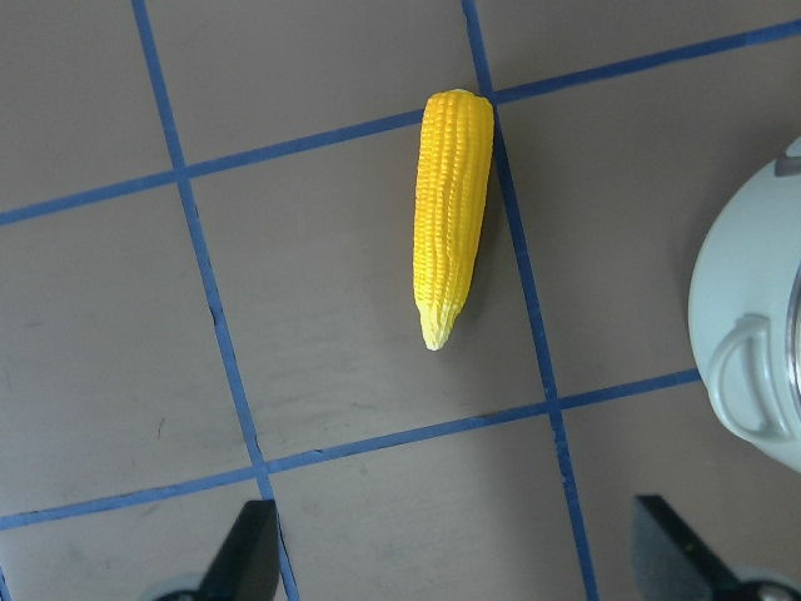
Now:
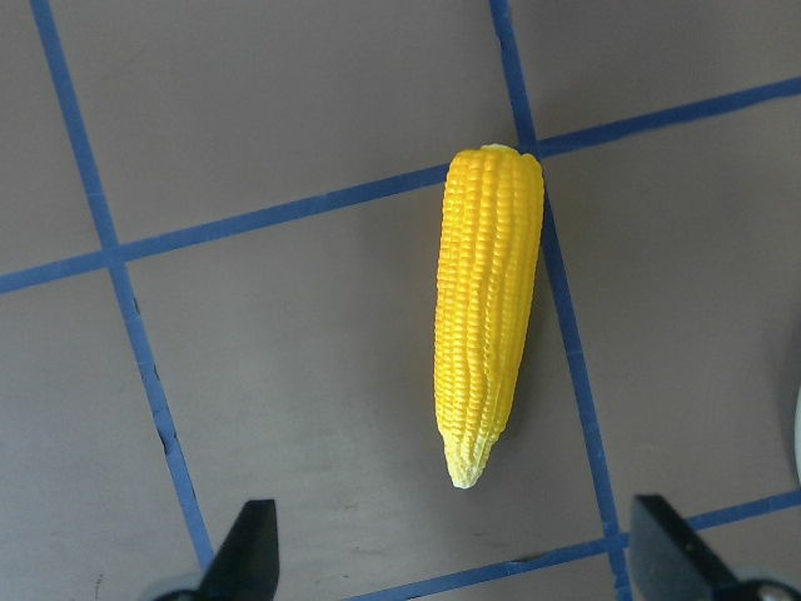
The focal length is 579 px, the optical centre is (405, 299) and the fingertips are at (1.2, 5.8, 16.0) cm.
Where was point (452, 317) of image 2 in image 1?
[425, 214]
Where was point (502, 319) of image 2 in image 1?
[460, 215]
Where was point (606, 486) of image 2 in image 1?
[546, 360]
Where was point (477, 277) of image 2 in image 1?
[442, 182]
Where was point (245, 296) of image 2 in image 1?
[276, 206]
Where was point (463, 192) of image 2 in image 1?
[433, 121]
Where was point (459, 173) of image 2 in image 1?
[431, 108]
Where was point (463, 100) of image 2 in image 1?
[438, 60]
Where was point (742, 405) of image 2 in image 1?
[653, 298]
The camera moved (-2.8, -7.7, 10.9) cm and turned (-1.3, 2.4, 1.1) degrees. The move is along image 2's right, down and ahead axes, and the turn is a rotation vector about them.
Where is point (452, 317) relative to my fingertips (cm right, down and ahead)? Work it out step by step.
Same point in image 1: (425, 214)
Lens distortion: small
Corrected for the turn = (425, 214) rotated by (1.3, -2.4, -1.1) degrees = (399, 200)
Parallax in y = 200 - 317 = -117 px
Pixels from centre = 200 - 299 = -99 px
Depth = (focal length * move down - pixels from centre * move ahead) / parallax = (579 * (-7.7) - (-99) * 10.9) / (-117) = (-4458.3 - (-1079.1)) / (-117) = -3379.2 / (-117) = 28.9 cm
Right of the camera = (x - centre x) * depth / focal length = (452 - 405) * 28.9 / 579 = 2.3 cm
Down from the camera = (y - centre y) * depth / focal length = (317 - 299) * 28.9 / 579 = 0.9 cm
From the fingertips = (right, down, depth) - fingertips = (2.3, 0.9, 28.9) - (1.2, 5.8, 16.0) = (1.1, -4.9, 12.9) cm
Would the fingertips close on that exact spot? no
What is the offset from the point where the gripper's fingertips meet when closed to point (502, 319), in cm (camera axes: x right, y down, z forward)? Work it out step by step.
Same point in image 1: (460, 215)
Lens distortion: small
Corrected for the turn = (460, 215) rotated by (1.3, -2.4, -1.1) degrees = (434, 201)
Parallax in y = 201 - 319 = -118 px
Pixels from centre = 201 - 299 = -98 px
Depth = (focal length * move down - pixels from centre * move ahead) / parallax = (579 * (-7.7) - (-98) * 10.9) / (-118) = (-4458.3 - (-1068.2)) / (-118) = -3390.1 / (-118) = 28.7 cm
Right of the camera = (x - centre x) * depth / focal length = (502 - 405) * 28.7 / 579 = 4.8 cm
Down from the camera = (y - centre y) * depth / focal length = (319 - 299) * 28.7 / 579 = 1.0 cm
From the fingertips = (right, down, depth) - fingertips = (4.8, 1.0, 28.7) - (1.2, 5.8, 16.0) = (3.6, -4.8, 12.7) cm
Would the fingertips close on that exact spot? no
